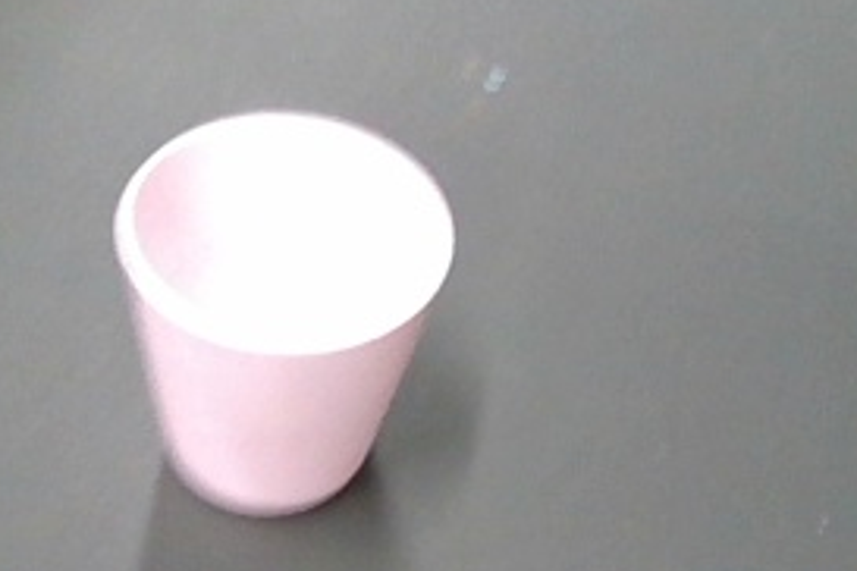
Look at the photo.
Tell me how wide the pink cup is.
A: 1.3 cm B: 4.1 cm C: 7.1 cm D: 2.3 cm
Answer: C: 7.1 cm
